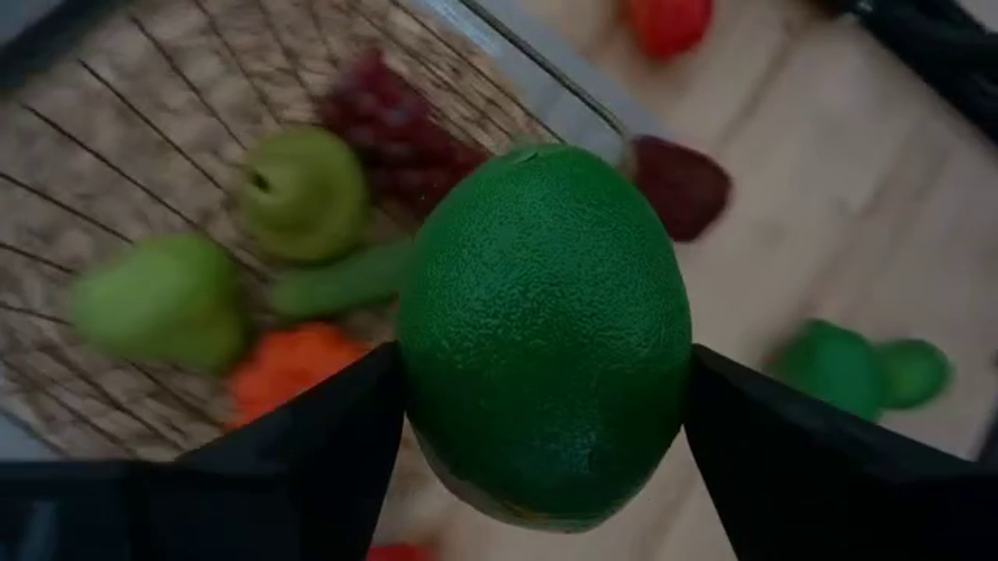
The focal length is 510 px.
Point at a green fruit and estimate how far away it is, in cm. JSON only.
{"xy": [546, 340], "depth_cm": 8.7}
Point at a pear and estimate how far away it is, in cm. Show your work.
Position in the image: (153, 304)
Endpoints: (158, 239), (158, 360)
Span in pixels = 360 - 239 = 121 px
True span ~ 6.4 cm
Distance from the camera = focal length * true span / span in pixels = 510 * 6.4 / 121 = 27.0 cm
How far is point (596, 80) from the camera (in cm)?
41.3
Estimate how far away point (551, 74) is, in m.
0.405
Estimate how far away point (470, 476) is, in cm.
9.6
